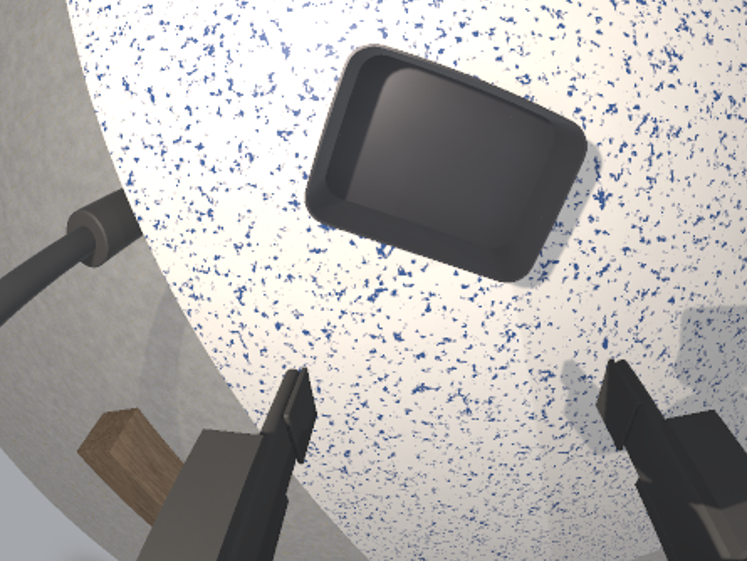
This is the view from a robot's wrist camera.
EE-frame delta to point (x=420, y=19): Left by 1.1 centimeters, up by 16.9 centimeters, forward by 36.1 centimeters
TCP advance needed to reach the bin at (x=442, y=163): 36.5 centimeters
point (x=306, y=316) side relative to gripper (left/right): Left
point (x=514, y=296) distance from fingertips: 42.4 centimeters
